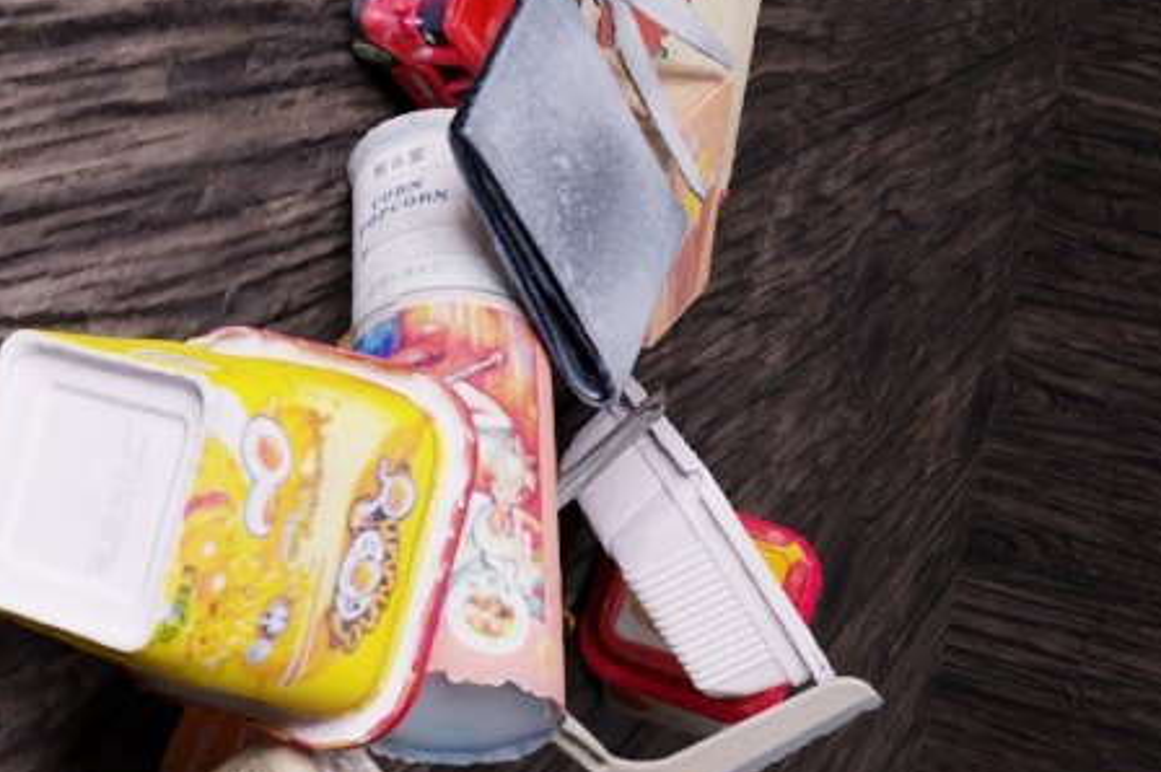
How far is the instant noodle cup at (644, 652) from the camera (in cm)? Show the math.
Edge pixels: (575, 614), (813, 614)
True span across the view ≈ 13.3 cm
Span in pixels = 813 − 575 = 238 px
Focal length ≈ 2380 px
Depth = focal length × true span ÷ span in pixels = 2380 × 13.3 ÷ 238 = 133.0 cm
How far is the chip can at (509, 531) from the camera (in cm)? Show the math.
Edge pixels: (435, 112), (472, 763)
True span across the view ≈ 21.7 cm
Span in pixels = √((472 − 435)² + (763 − 112)²) = 652 px
Depth = focal length × true span ÷ span in pixels = 2380 × 21.7 ÷ 652 = 79.2 cm
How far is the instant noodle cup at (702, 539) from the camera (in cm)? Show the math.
Edge pixels: (632, 437), (795, 688)
True span across the view ≈ 14.4 cm
Span in pixels = √((795 − 632)² + (688 − 437)²) = 299 px
Depth = focal length × true span ÷ span in pixels = 2380 × 14.4 ÷ 299 = 114.6 cm
